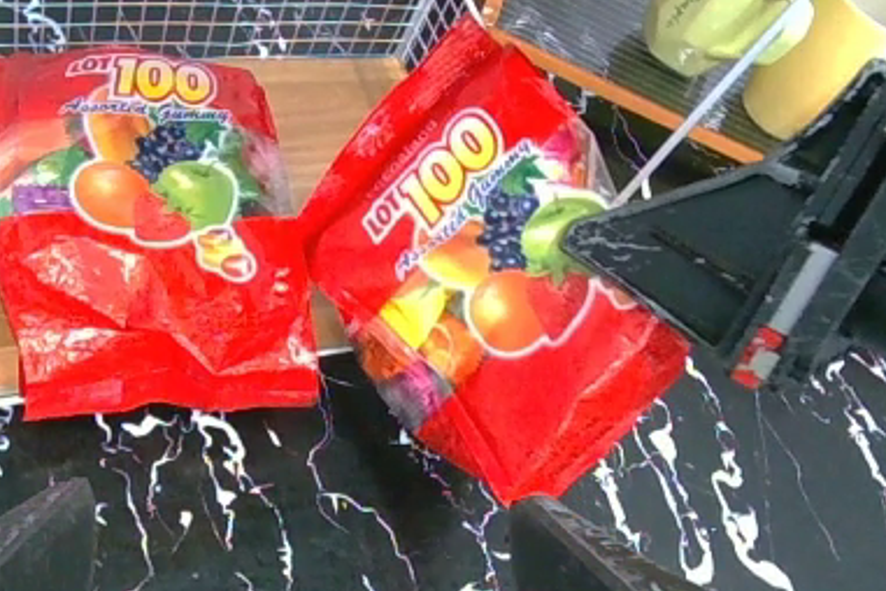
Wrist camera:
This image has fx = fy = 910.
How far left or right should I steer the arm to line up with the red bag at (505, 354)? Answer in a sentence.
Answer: The off-center distance of the red bag at (505, 354) from the gripper centerline is 7 centimetres right.
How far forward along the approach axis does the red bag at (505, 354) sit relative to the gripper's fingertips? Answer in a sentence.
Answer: The approach-axis offset between the TCP and the red bag at (505, 354) is 16 centimetres.
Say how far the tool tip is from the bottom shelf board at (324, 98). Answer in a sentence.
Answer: The Euclidean distance from the gripper fingertips to the bottom shelf board at (324, 98) is 42 centimetres.
